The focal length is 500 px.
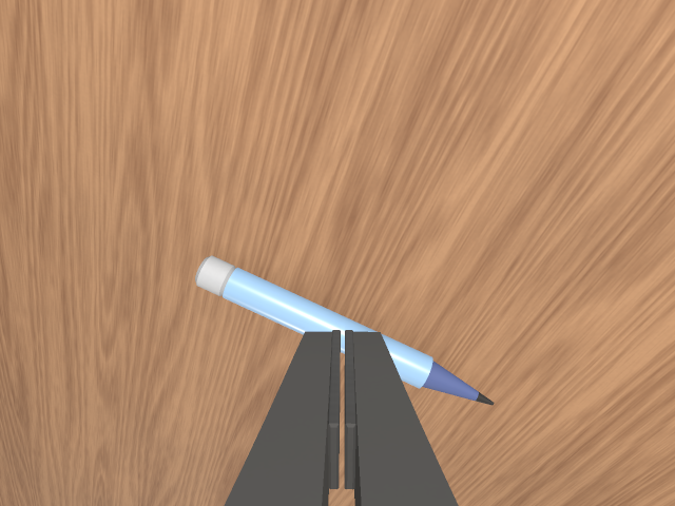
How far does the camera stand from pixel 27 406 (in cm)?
21.5

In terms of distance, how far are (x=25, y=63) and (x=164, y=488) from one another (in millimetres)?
182

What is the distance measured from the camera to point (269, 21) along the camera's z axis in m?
0.099

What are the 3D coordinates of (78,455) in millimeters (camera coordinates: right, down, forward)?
(-117, 92, 228)

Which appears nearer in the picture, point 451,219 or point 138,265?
point 451,219

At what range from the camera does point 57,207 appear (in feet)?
0.471

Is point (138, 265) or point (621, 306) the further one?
point (138, 265)

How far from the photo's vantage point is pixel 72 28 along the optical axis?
11.1cm

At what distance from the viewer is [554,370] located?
0.422 feet

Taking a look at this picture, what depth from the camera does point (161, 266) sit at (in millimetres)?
145

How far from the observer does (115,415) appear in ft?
0.655

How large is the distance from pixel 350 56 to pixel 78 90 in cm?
6.8

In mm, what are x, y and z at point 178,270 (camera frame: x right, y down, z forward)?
(-46, 5, 145)

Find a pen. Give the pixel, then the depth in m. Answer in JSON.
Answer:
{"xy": [323, 318], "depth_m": 0.131}

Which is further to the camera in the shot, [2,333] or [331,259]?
[2,333]

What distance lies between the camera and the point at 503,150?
10.1 centimetres

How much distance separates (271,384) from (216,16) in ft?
0.356

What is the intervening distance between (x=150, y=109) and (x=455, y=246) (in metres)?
0.078
